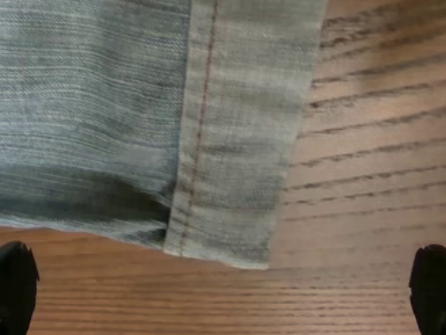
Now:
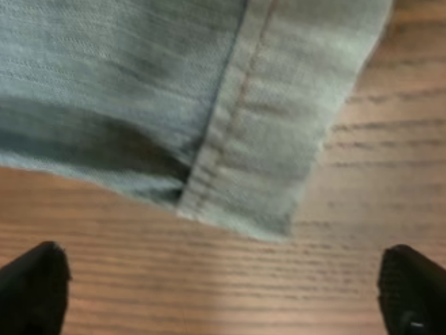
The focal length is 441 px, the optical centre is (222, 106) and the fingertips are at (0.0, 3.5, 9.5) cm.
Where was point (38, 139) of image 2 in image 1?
[35, 199]
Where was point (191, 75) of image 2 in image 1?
[152, 128]
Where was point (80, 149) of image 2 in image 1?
[72, 204]
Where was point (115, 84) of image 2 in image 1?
[93, 143]
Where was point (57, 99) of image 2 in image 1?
[47, 162]
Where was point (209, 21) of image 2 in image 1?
[157, 79]
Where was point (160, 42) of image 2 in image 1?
[120, 103]
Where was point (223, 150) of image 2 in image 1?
[193, 191]
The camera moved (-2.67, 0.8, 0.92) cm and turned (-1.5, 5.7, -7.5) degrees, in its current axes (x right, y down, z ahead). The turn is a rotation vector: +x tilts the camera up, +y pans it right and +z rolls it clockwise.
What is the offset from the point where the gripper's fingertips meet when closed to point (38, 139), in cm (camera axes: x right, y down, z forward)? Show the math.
In image 1: (35, 199)
Lens distortion: small
Corrected for the turn = (35, 199) rotated by (1.5, -5.7, 7.5) degrees = (-29, 162)
Disparity in x = -29 - 38 = -67 px
Pixels from centre = -29 - 222 = -251 px
Depth = (focal length * move right - pixels from centre * move ahead) / disparity = (441 * (-2.67) - (-251) * 0.92) / (-67) = (-1177.47 - (-230.92)) / (-67) = -946.55 / (-67) = 14.1 cm
Right of the camera = (x - centre x) * depth / focal length = (38 - 222) * 14.1 / 441 = -5.9 cm
Down from the camera = (y - centre y) * depth / focal length = (139 - 106) * 14.1 / 441 = 1.1 cm
Offset = (right, down, depth) - fingertips = (-5.9, 1.1, 14.1) - (0.0, 3.5, 9.5) = (-5.9, -2.4, 4.6) cm
If I closed now, would that point be between the fingertips? no
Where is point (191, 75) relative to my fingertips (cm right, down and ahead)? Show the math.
In image 1: (152, 128)
Lens distortion: small
Corrected for the turn = (152, 128) rotated by (1.5, -5.7, 7.5) degrees = (105, 104)
Disparity in x = 105 - 191 = -86 px
Pixels from centre = 105 - 222 = -117 px
Depth = (focal length * move right - pixels from centre * move ahead) / disparity = (441 * (-2.67) - (-117) * 0.92) / (-86) = (-1177.47 - (-107.64)) / (-86) = -1069.83 / (-86) = 12.4 cm
Right of the camera = (x - centre x) * depth / focal length = (191 - 222) * 12.4 / 441 = -0.9 cm
Down from the camera = (y - centre y) * depth / focal length = (75 - 106) * 12.4 / 441 = -0.9 cm
Offset = (right, down, depth) - fingertips = (-0.9, -0.9, 12.4) - (0.0, 3.5, 9.5) = (-0.9, -4.4, 2.9) cm
If I closed now, would that point be between the fingertips? no
